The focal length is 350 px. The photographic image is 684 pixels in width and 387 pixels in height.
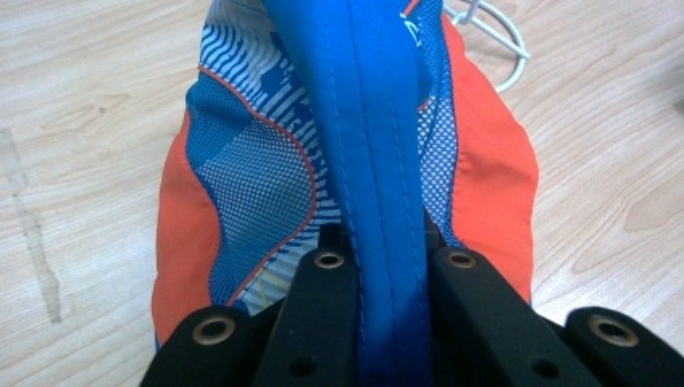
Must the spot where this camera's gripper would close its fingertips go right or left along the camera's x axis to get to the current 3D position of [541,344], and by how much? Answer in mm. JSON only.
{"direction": "right", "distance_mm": 20}

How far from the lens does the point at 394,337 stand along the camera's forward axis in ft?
0.245

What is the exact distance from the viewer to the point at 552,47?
332 mm

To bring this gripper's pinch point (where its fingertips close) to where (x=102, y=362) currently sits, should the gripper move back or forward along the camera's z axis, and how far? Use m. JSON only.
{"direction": "forward", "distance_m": 0.075}

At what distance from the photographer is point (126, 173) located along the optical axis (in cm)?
23.7

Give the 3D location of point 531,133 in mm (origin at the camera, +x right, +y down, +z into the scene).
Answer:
(154, -50, 284)

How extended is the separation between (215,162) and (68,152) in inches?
7.03

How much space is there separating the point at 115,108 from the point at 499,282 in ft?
0.942

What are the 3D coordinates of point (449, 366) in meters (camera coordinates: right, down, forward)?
(0.021, 0.034, 0.068)

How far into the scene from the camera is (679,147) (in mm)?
293

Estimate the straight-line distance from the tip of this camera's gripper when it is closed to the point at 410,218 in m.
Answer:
0.035

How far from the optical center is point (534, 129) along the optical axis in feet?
0.938

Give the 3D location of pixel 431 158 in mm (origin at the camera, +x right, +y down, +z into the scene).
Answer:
(30, -12, 118)

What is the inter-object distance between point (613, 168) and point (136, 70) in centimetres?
38.7

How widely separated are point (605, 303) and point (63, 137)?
386 mm

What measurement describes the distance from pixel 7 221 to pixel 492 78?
372mm

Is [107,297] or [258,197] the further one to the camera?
[107,297]

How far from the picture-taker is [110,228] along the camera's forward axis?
8.68 inches

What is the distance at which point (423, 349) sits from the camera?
2.92 inches

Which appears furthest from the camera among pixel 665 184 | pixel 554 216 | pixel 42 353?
pixel 665 184

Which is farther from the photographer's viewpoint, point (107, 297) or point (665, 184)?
point (665, 184)

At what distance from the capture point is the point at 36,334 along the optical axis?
192mm

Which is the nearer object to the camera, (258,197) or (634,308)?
(258,197)

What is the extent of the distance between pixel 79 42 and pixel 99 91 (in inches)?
2.24

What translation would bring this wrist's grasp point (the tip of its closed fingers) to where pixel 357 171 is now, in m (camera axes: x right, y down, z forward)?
(-0.006, -0.013, -0.033)

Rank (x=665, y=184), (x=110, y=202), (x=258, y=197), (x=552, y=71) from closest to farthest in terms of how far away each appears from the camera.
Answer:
(x=258, y=197) < (x=110, y=202) < (x=665, y=184) < (x=552, y=71)

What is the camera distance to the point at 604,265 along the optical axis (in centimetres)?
24.0
